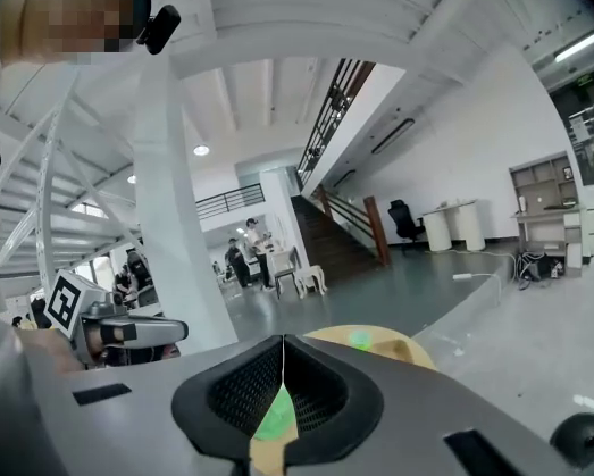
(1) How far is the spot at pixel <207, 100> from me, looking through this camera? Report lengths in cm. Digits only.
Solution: 420.1
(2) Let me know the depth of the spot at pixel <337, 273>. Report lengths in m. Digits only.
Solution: 2.982
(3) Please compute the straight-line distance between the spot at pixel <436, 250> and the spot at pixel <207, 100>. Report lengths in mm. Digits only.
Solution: 7125
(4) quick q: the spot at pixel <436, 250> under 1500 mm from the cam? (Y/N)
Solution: N
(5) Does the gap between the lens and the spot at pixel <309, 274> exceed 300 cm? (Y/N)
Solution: N
